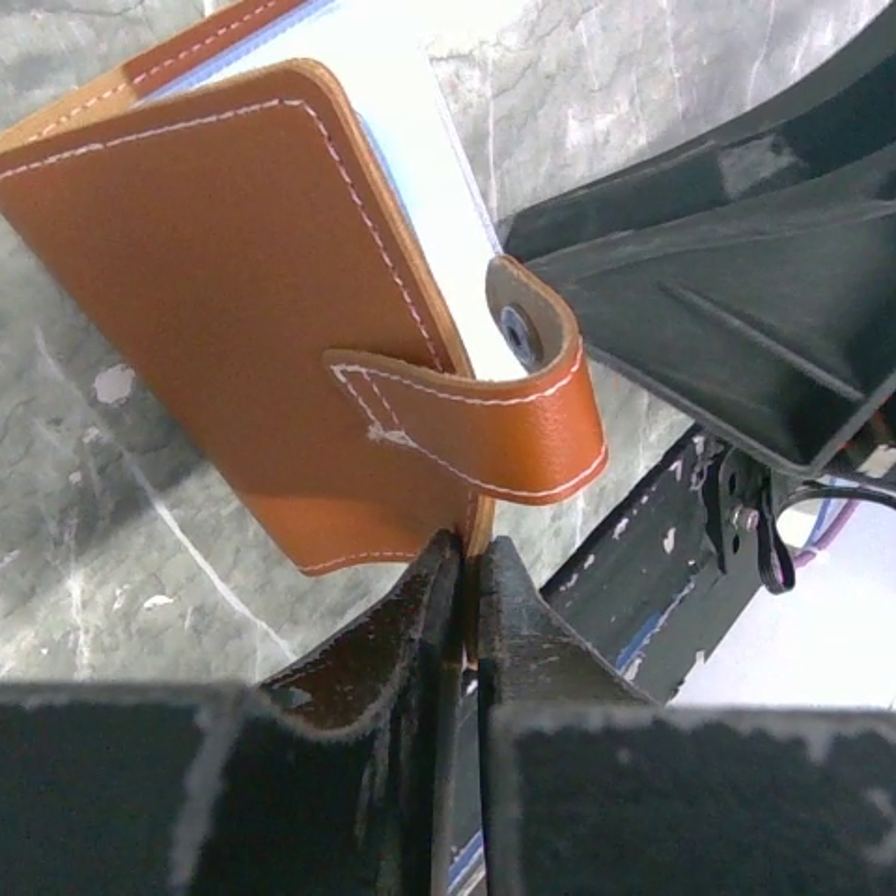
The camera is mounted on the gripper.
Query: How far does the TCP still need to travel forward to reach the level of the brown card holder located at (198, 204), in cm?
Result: 1.4cm more.
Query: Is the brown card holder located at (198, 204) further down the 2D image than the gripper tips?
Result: No.
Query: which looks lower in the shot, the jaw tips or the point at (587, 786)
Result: In the shot, the point at (587, 786) appears lower than the jaw tips.
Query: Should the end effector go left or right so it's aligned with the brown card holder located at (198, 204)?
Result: Looks like left.
